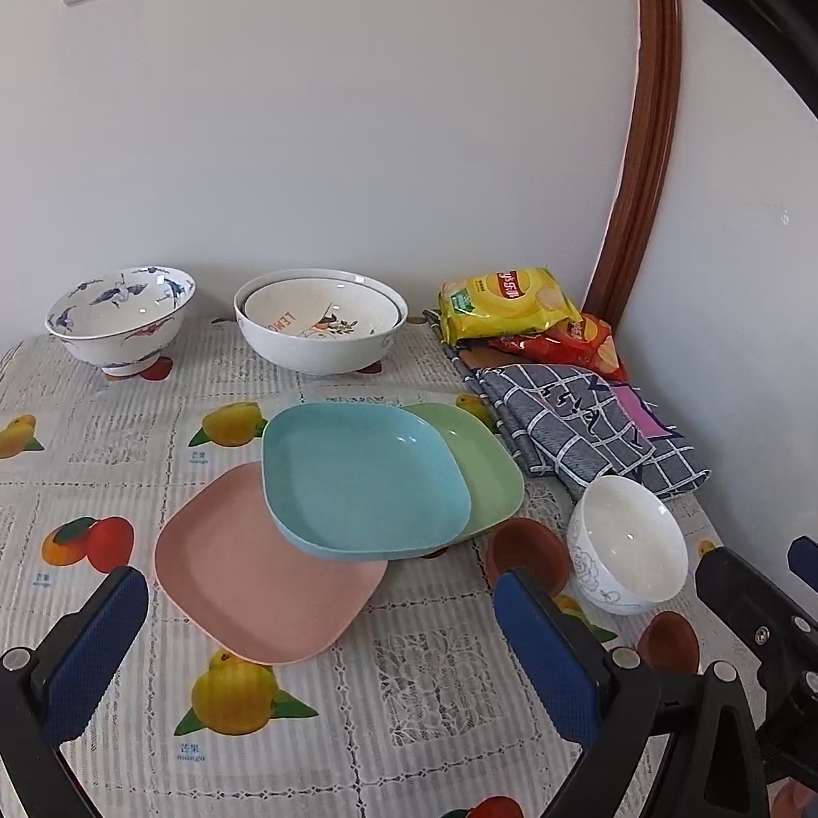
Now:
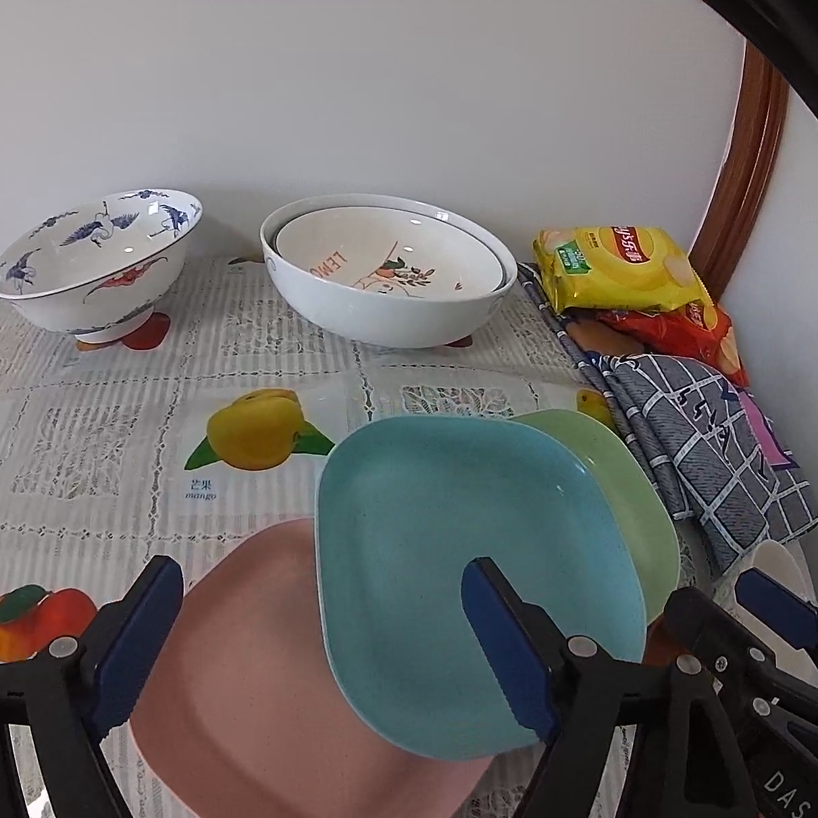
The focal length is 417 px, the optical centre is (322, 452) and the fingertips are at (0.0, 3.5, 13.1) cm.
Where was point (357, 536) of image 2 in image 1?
[287, 465]
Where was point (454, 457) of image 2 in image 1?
[345, 425]
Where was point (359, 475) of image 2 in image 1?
[287, 435]
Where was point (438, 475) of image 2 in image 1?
[336, 436]
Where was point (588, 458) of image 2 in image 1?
[450, 431]
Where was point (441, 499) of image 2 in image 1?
[338, 448]
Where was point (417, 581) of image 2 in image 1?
[325, 494]
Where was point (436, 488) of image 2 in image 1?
[335, 443]
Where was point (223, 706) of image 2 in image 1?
[210, 575]
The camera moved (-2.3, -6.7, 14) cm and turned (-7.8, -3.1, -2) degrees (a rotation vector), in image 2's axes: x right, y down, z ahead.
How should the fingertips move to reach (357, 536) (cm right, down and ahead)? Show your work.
Same point in image 1: (287, 465)
Lens distortion: small
Without the rotation = (287, 465) rotated by (7.8, 3.1, 2) degrees = (310, 407)
Disparity in y = 407 - 536 = -129 px
Pixels from centre = 407 - 452 = -45 px
Depth = (focal length × move down - pixels from centre × move ahead) / disparity = (417 × (-6.7) - (-45) × 14) / (-129) = (-2793.9 - (-630)) / (-129) = -2163.9 / (-129) = 16.8 cm
Right of the camera = (x - centre x) × depth / focal length = (357 - 322) × 16.8 / 417 = 1.4 cm
Down from the camera = (y - centre y) × depth / focal length = (536 - 452) × 16.8 / 417 = 3.4 cm
From the fingertips = (right, down, depth) - fingertips = (1.4, 3.4, 16.8) - (0.0, 3.5, 13.1) = (1.4, -0.1, 3.7) cm
Would the fingertips close on that exact spot? no
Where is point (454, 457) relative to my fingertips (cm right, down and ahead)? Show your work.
Same point in image 1: (345, 425)
Lens distortion: small
Without the rotation = (345, 425) rotated by (7.8, 3.1, 2) degrees = (370, 368)
Disparity in y = 368 - 457 = -89 px
Pixels from centre = 368 - 452 = -84 px
Depth = (focal length × move down - pixels from centre × move ahead) / disparity = (417 × (-6.7) - (-84) × 14) / (-89) = (-2793.9 - (-1176)) / (-89) = -1617.9 / (-89) = 18.2 cm
Right of the camera ≈ 5.9 cm
Down from the camera ≈ 0.2 cm
From the fingertips = (right, down, depth) - fingertips = (5.9, 0.2, 18.2) - (0.0, 3.5, 13.1) = (5.9, -3.3, 5.1) cm
Would the fingertips close on that exact spot? no
